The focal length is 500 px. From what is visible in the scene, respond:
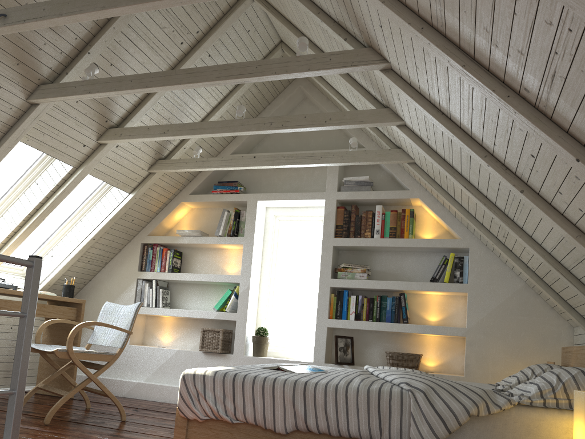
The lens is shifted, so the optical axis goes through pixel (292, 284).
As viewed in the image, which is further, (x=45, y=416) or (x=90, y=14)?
(x=45, y=416)

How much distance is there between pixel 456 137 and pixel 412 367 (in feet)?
6.63

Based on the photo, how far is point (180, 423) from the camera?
225 cm

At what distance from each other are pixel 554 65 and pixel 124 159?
322 cm

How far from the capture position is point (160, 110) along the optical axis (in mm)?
3656

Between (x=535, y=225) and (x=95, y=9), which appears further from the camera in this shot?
(x=535, y=225)

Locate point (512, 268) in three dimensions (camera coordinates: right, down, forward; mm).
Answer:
(1545, -116, 3534)

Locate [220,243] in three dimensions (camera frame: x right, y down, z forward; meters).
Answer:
(-0.62, -0.36, 4.37)

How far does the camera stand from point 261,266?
444 cm

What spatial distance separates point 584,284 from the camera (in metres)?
2.47

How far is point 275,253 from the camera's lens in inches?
178

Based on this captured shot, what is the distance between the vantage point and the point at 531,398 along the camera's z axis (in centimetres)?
187

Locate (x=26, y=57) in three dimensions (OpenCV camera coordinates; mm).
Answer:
(-1453, -1242, 2746)

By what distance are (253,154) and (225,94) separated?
0.60 meters

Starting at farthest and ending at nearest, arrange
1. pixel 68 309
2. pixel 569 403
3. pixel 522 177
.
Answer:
pixel 68 309, pixel 522 177, pixel 569 403

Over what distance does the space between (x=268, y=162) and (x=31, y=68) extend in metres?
1.60

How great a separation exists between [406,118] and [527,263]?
1186mm

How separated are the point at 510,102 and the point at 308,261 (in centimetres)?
301

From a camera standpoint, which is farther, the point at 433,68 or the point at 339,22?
the point at 339,22

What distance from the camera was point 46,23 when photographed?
84.8 inches

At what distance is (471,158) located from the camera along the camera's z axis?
2371 millimetres

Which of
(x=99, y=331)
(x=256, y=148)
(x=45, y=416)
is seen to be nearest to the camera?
(x=45, y=416)

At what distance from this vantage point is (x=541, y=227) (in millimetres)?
2319
